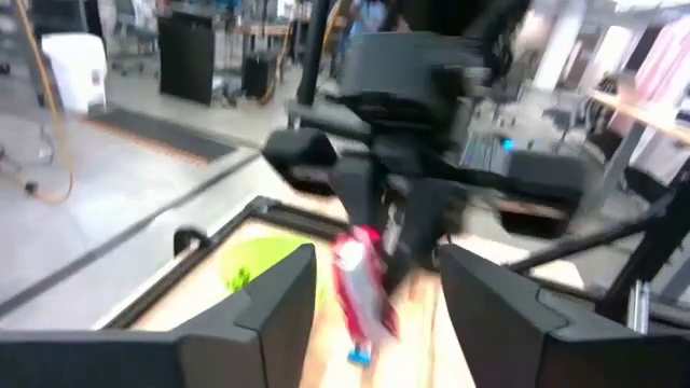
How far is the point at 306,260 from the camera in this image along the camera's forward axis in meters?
0.091

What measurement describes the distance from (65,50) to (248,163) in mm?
1950

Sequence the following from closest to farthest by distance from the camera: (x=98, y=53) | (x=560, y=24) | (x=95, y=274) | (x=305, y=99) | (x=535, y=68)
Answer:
(x=305, y=99)
(x=95, y=274)
(x=98, y=53)
(x=560, y=24)
(x=535, y=68)

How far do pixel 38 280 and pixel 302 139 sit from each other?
1940 mm

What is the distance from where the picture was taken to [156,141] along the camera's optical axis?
119.35 inches

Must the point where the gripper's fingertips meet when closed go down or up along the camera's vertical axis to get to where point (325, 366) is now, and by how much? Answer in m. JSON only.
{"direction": "down", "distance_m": 0.212}

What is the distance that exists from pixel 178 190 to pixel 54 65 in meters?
1.988

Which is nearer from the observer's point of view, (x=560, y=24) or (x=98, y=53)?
(x=98, y=53)

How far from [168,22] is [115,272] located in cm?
321.4

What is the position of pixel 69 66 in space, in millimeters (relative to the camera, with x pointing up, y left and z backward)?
(1182, 2512, -3115)

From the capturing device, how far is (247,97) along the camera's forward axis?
457.8 cm

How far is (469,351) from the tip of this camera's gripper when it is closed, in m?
0.036

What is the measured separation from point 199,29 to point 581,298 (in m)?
4.222

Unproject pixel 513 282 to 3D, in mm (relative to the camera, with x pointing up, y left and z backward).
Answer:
(-19, -37, -77)

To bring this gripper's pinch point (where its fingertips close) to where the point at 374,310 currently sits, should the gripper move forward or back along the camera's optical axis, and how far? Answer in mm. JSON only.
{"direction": "forward", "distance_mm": 55}

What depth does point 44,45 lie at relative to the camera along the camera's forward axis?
302.4 centimetres

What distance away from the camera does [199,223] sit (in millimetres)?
2102

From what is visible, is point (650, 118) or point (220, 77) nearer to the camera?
point (650, 118)

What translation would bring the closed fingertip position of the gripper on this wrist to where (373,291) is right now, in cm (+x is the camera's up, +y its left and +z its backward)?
(-2.5, -0.2, -5.4)

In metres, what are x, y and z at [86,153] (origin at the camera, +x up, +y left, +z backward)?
(0.335, 2.006, -2.654)

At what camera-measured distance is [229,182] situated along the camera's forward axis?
8.552 feet

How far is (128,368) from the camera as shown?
36mm

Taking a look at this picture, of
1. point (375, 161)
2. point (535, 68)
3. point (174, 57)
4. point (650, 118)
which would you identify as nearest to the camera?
point (375, 161)

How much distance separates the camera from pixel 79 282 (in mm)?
1569

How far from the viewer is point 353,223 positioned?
0.199m

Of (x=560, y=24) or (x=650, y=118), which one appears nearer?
(x=650, y=118)

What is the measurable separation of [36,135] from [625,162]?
16.208 ft
